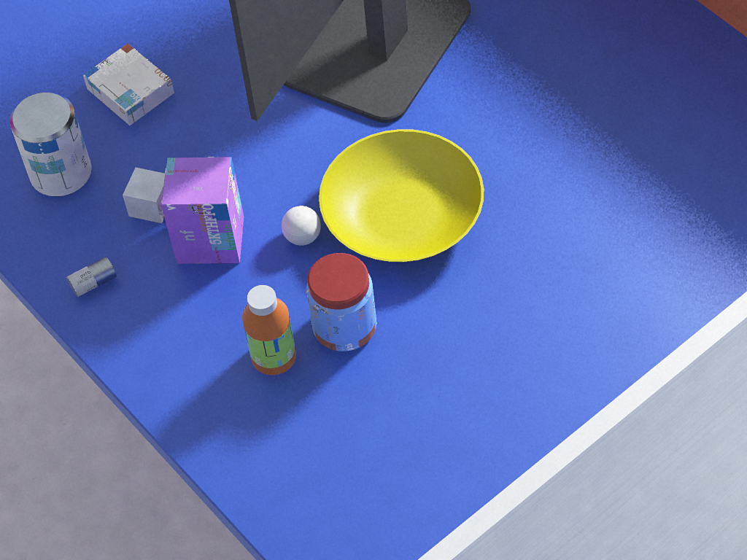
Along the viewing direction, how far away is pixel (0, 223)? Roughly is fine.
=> 2.1 meters.
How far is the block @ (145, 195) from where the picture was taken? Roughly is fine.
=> 2.1 meters.
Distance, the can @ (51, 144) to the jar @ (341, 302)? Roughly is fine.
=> 0.4 meters.
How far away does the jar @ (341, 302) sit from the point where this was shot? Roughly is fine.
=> 1.9 meters.
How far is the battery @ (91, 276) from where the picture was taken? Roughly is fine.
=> 2.1 meters.
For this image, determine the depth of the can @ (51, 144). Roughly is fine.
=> 2.1 meters.
